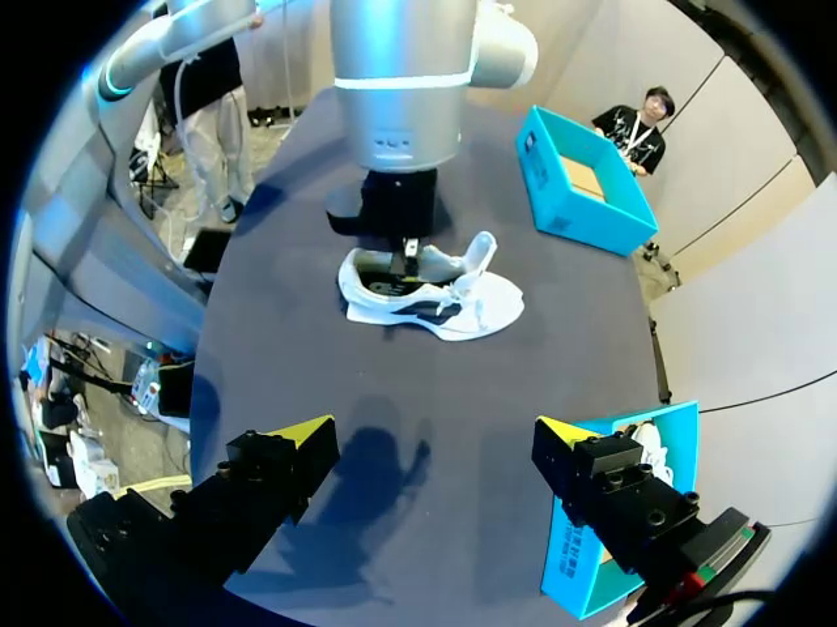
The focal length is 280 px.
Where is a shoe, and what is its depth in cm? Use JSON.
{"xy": [454, 299], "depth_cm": 37.8}
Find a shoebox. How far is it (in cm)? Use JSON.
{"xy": [585, 195], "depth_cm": 43.9}
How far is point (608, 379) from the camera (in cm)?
48.1
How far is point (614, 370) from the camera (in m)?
0.490
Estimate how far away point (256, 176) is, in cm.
135.9
